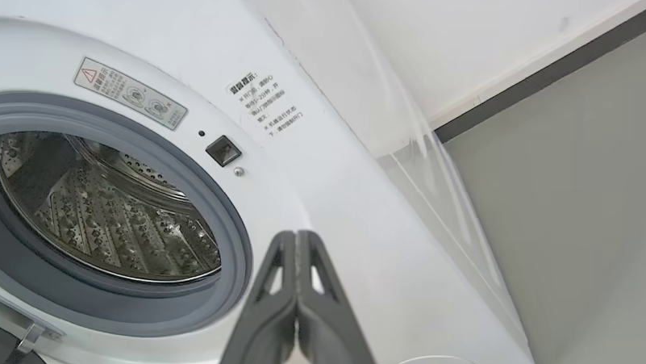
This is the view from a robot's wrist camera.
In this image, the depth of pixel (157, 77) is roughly 29.0 centimeters.
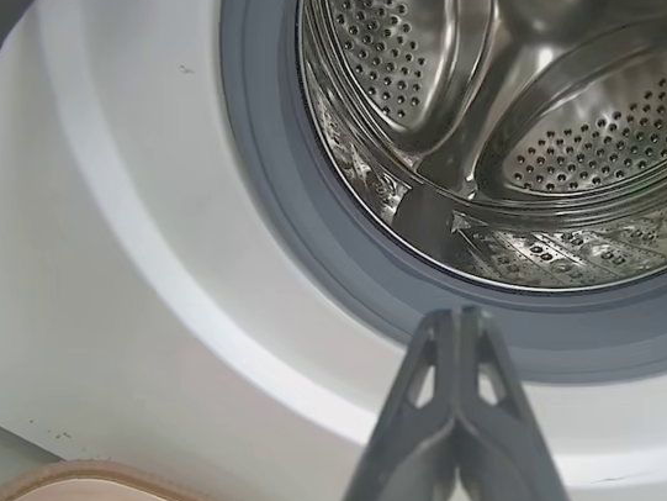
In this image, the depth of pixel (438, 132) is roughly 71.3 centimeters.
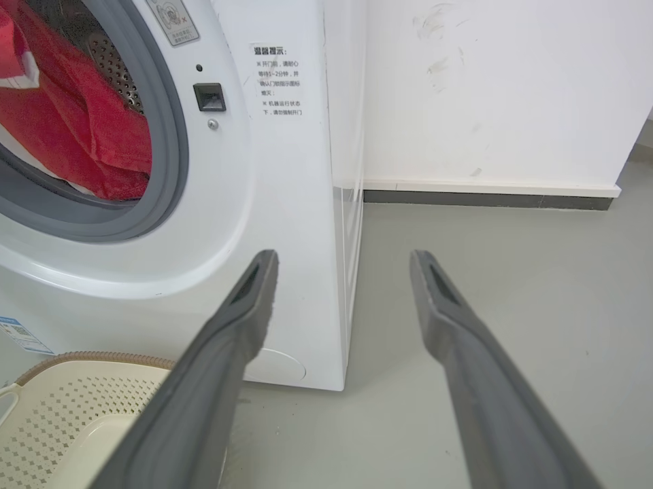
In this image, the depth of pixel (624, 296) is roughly 66.7 centimeters.
